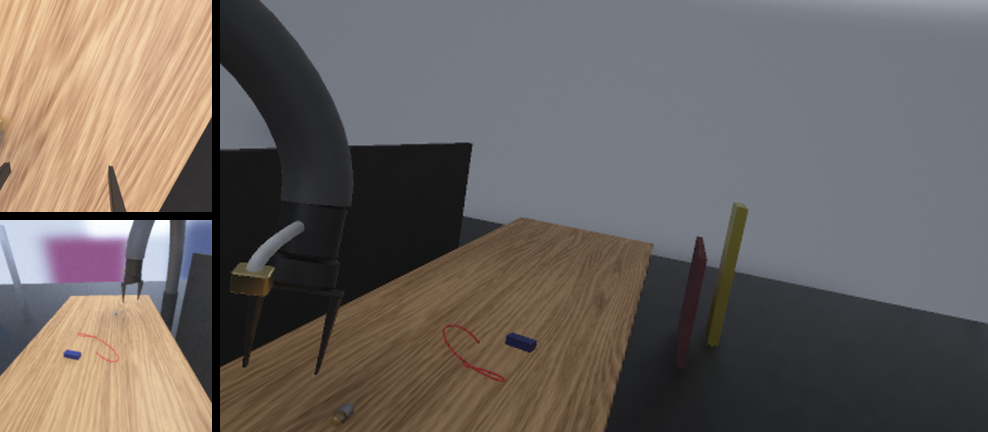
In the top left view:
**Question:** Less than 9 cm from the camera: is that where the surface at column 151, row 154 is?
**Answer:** No

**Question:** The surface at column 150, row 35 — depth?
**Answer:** About 17.7 cm

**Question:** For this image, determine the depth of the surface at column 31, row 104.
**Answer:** About 17.4 cm

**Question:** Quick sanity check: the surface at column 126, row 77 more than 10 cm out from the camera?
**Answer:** Yes

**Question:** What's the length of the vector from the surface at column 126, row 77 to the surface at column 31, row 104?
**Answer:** About 10.3 cm

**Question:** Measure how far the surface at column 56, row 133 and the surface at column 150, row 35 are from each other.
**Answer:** About 14.0 cm

